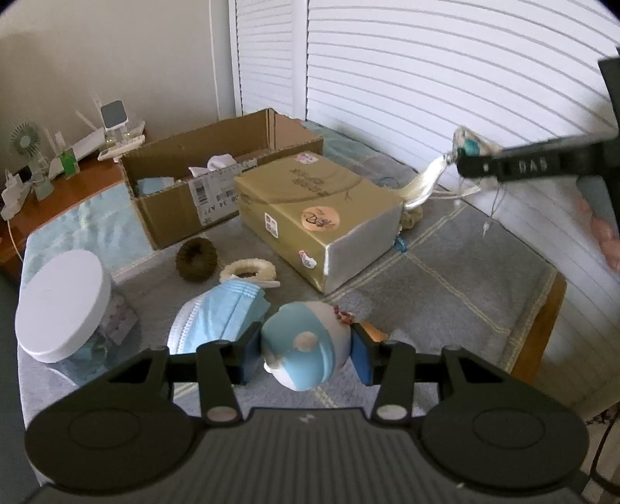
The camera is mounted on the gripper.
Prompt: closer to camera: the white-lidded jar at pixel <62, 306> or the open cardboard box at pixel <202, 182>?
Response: The white-lidded jar.

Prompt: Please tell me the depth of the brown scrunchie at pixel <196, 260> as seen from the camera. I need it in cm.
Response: 26.2 cm.

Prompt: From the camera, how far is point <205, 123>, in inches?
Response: 36.0 in.

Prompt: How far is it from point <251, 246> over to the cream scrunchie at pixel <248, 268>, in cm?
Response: 3.7 cm.

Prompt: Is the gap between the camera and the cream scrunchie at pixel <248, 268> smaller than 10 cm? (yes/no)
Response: No.

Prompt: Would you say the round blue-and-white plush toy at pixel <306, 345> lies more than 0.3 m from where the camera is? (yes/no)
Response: No.

